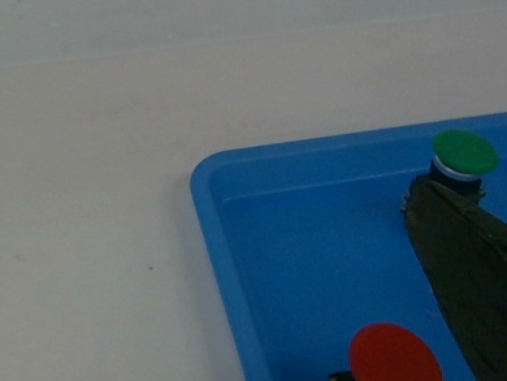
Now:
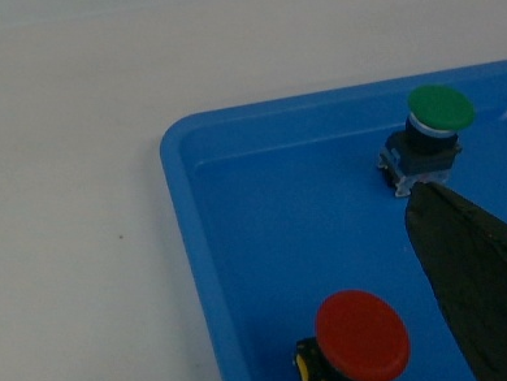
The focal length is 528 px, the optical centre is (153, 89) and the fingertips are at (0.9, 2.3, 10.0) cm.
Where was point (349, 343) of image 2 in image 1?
[384, 373]
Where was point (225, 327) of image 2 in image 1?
[257, 359]
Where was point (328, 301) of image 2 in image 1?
[361, 332]
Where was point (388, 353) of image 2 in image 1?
out of view
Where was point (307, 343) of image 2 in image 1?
[339, 377]
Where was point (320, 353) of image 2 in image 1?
out of view
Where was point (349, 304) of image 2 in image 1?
[382, 336]
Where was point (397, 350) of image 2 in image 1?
out of view
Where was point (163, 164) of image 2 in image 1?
[193, 198]
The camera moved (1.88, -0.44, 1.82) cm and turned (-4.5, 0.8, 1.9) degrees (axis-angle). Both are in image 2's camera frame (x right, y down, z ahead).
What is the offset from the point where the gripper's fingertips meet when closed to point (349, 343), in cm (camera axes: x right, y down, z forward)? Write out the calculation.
Match in image 1: (384, 373)
Lens distortion: small
Corrected for the turn = (384, 373) rotated by (4.5, -0.8, -1.9) degrees = (375, 313)
Disparity in y = 313 - 343 = -30 px
Pixels from centre = 313 - 89 = 224 px
Depth = (focal length × move down - pixels from centre × move ahead) / disparity = (528 × (-0.44) - 224 × 1.82) / (-30) = (-232.32 - 407.68) / (-30) = -640 / (-30) = 21.3 cm
Right of the camera ≈ 8.0 cm
Down from the camera ≈ 10.4 cm
From the fingertips = (right, down, depth) - fingertips = (8.0, 10.4, 21.3) - (0.9, 2.3, 10.0) = (7.1, 8.1, 11.3) cm
Is that point where the fingertips would close? no
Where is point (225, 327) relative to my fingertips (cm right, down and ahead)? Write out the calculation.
Match in image 1: (257, 359)
Lens distortion: small
Corrected for the turn = (257, 359) rotated by (4.5, -0.8, -1.9) degrees = (254, 305)
Disparity in x = 254 - 225 = 29 px
Pixels from centre = 254 - 153 = 101 px
Depth = (focal length × move right - pixels from centre × move ahead) / disparity = (528 × 1.88 - 101 × 1.82) / 29 = (992.64 - 183.82) / 29 = 808.82 / 29 = 27.9 cm
Right of the camera = (x - centre x) × depth / focal length = (225 - 153) × 27.9 / 528 = 3.8 cm
Down from the camera = (y - centre y) × depth / focal length = (327 - 89) × 27.9 / 528 = 12.6 cm
From the fingertips = (right, down, depth) - fingertips = (3.8, 12.6, 27.9) - (0.9, 2.3, 10.0) = (2.9, 10.3, 17.9) cm
Is that point where the fingertips would close? no
